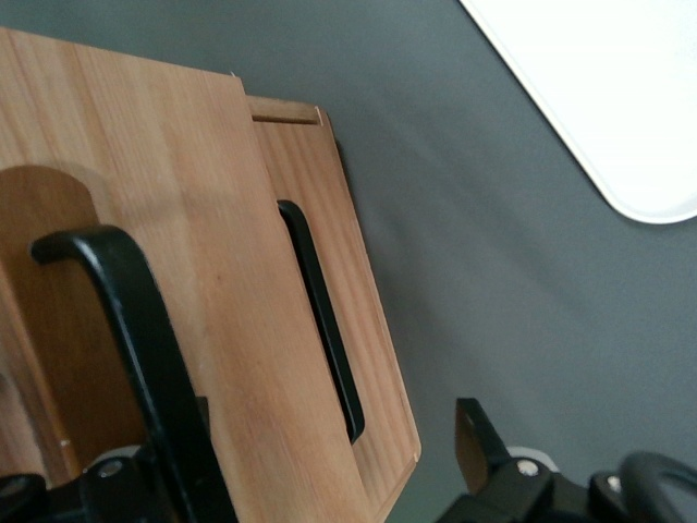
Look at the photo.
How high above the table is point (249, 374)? 21.3cm
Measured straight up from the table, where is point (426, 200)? 0.0cm
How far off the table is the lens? 33.1cm
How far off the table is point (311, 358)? 17.0cm
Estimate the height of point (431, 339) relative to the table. 0.0cm
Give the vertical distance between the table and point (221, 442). 23.8cm
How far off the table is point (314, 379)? 17.4cm
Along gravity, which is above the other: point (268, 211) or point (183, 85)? Point (183, 85)
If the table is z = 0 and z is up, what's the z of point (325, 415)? 17.5cm
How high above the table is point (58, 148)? 25.7cm
